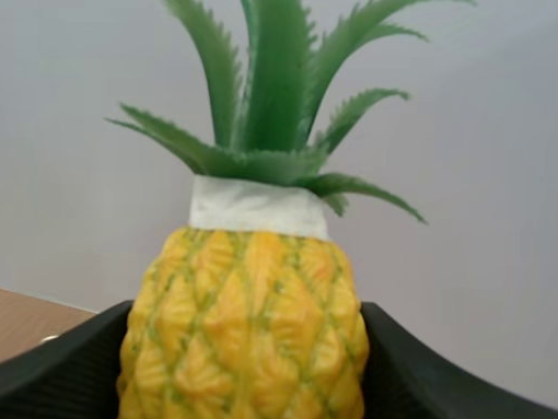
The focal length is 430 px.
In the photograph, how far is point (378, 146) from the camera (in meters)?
0.283

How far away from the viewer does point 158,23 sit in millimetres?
277

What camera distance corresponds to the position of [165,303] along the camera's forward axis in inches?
3.38

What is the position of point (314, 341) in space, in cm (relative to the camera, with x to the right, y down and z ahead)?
(0.7, 2.6, 8.4)

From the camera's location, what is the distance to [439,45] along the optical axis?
0.783 ft

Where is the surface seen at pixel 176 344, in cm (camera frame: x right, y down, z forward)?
(-1.9, 2.6, 8.2)

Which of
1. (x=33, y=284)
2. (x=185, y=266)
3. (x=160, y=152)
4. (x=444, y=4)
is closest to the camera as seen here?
(x=185, y=266)

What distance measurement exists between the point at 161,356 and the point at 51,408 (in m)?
0.020

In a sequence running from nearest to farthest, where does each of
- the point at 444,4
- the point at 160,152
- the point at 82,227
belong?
the point at 444,4 < the point at 160,152 < the point at 82,227

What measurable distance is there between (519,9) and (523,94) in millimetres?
48

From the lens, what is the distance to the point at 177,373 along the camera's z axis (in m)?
0.080

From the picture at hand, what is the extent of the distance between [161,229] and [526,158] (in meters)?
0.292

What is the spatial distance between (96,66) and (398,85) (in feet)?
0.697

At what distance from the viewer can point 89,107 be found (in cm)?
32.9

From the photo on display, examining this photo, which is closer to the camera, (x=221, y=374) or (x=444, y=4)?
(x=221, y=374)

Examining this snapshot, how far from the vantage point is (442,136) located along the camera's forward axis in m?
0.267

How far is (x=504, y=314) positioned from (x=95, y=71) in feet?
1.195

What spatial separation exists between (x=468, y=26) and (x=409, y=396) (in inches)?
8.81

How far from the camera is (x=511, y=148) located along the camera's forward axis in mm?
259

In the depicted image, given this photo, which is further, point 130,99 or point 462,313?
point 462,313

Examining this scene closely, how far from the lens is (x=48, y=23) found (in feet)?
0.980

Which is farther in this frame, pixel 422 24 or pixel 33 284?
pixel 33 284

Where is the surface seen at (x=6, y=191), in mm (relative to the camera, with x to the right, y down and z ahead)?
(-258, -17, 409)
